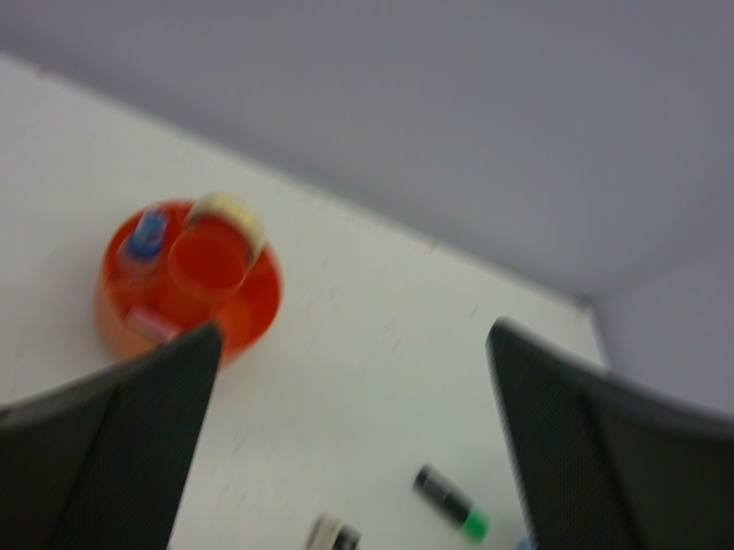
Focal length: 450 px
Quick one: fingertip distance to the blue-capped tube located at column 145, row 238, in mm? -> 235 mm
